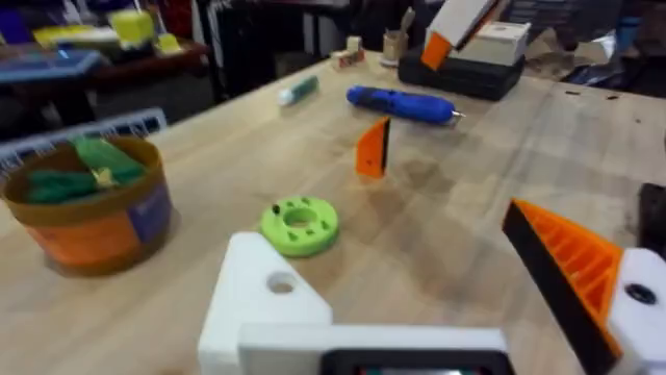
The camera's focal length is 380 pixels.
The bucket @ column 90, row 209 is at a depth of 33.3 cm.
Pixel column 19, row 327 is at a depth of 33.7 cm.
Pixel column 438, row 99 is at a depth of 65.5 cm.
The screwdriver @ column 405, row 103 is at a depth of 67.6 cm.
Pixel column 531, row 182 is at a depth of 52.5 cm.
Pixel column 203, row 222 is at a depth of 45.9 cm.
